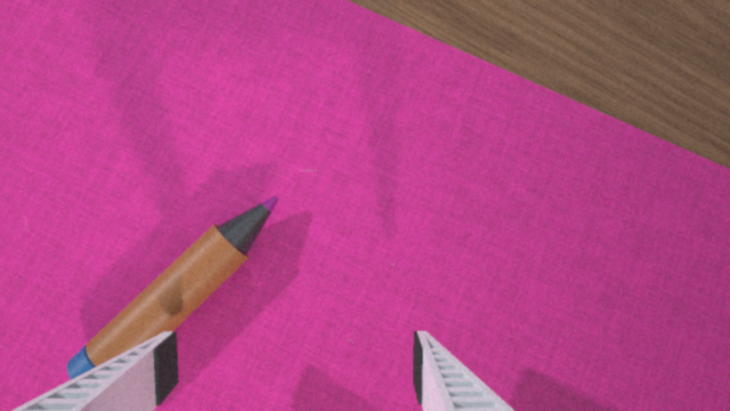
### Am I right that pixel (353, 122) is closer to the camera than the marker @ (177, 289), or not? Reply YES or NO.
NO

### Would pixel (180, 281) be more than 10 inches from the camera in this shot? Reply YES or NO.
NO

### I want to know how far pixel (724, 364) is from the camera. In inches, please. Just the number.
7.0

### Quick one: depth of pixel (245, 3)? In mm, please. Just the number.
193

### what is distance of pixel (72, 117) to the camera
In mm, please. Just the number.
182

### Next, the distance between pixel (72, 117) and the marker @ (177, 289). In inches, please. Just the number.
3.6

